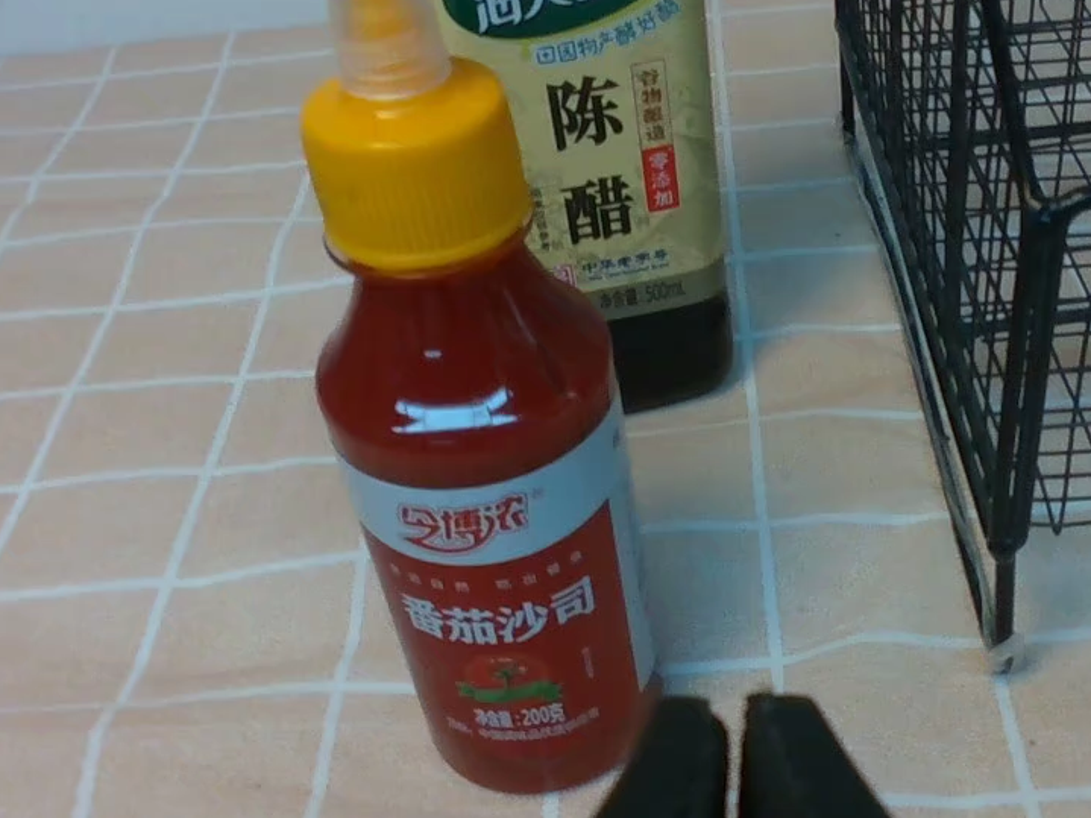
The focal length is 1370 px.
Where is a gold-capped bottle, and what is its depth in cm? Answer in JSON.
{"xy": [609, 120], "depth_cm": 30.8}
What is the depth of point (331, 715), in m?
0.297
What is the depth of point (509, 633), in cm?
24.5
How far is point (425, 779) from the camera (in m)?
0.284
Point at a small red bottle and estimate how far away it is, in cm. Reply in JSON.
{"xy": [478, 471], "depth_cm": 22.0}
